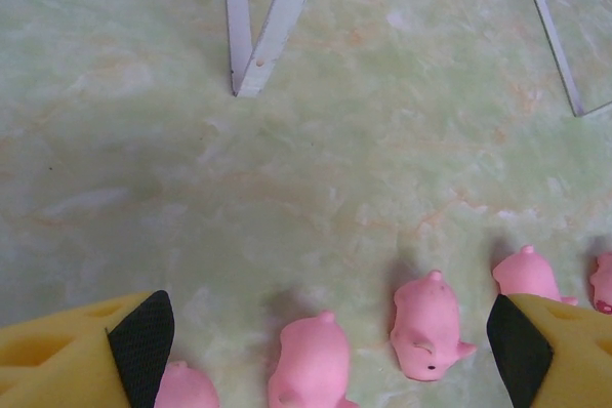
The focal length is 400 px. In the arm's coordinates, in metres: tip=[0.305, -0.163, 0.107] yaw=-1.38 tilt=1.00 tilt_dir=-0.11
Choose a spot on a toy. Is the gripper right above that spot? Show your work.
Toy: pixel (424, 336)
Where the gripper would land: (241, 311)
Gap right in the image ≈ 0.079 m
Gap up in the image ≈ -0.008 m
Image right, in the arm's axes = (cos(yaw), sin(yaw)) = (cos(-1.38), sin(-1.38)) = (0.190, -0.982)
Image up, in the arm's axes = (-sin(yaw), cos(yaw)) = (0.982, 0.190)
Move = gap right × image right + gap up × image up = 0.079 × (0.190, -0.982) + (-0.008) × (0.982, 0.190) = (0.007, -0.079) m
Target = tip + move = (0.305, -0.163) + (0.007, -0.079) = (0.312, -0.242) m
Length of the move = √(0.007² + (-0.079)²) = 0.079 m
Lined up (within 0.02 m)? 0.079 ≥ 0.02, so no
